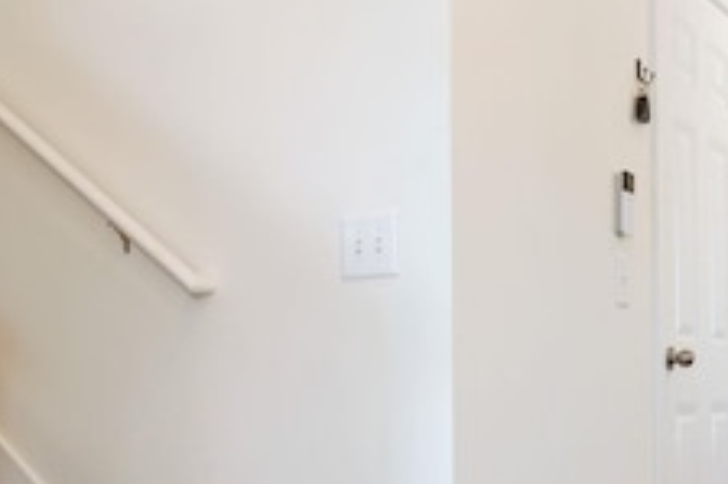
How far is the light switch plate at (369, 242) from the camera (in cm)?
233.0
